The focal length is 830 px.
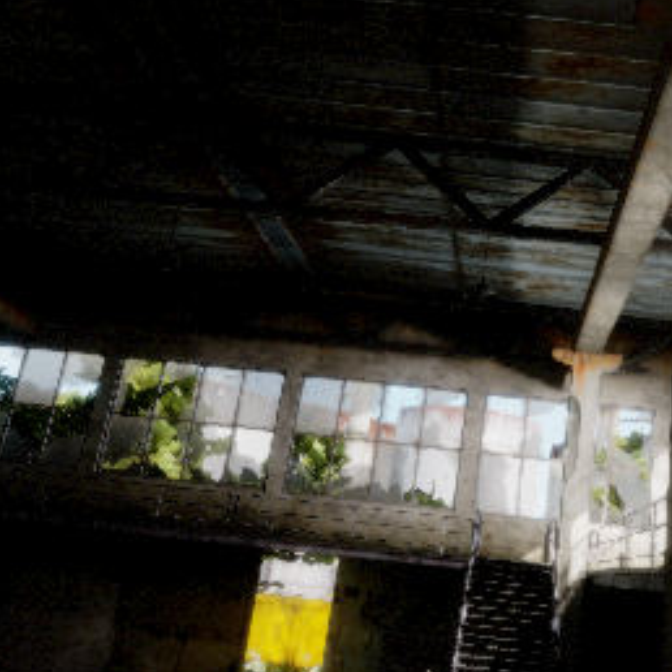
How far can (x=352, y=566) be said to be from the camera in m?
19.6

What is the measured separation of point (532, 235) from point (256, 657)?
951 inches

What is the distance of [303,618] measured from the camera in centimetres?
3139

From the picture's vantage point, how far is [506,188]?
42.0 ft

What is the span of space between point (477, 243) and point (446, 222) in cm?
405

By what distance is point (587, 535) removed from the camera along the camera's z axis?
13.7 metres

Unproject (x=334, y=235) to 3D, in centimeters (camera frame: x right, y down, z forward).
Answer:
(6, -196, 1630)

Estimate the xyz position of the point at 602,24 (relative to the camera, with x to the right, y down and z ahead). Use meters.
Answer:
(2.88, -3.37, 8.53)

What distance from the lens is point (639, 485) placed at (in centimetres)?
3910

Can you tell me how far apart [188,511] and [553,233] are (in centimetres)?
1097

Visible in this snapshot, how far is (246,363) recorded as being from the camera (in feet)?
63.5

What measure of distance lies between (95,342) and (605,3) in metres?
14.8

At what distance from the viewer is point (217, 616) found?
18.3 metres

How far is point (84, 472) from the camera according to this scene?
1936 centimetres

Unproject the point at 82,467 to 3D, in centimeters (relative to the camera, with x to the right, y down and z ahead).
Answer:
(-527, 280, 1940)

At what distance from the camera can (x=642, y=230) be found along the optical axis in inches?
361
